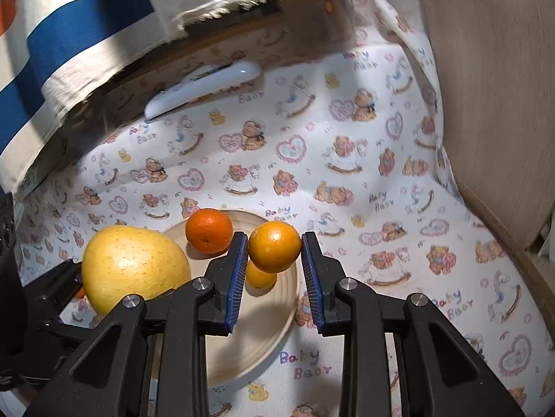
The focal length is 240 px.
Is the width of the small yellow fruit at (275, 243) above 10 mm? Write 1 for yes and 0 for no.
1
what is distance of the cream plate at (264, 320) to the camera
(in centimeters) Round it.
The distance from the camera to the cream plate at (264, 320) is 17 cm.
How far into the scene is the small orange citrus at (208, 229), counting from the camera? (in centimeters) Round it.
The camera is separated from the small orange citrus at (208, 229) by 22 cm.
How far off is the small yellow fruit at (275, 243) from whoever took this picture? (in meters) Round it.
The camera sees the small yellow fruit at (275, 243) at a depth of 0.11 m.
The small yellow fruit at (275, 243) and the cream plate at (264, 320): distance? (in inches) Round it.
Taking depth into account, the small yellow fruit at (275, 243) and the cream plate at (264, 320) are 4 in apart.
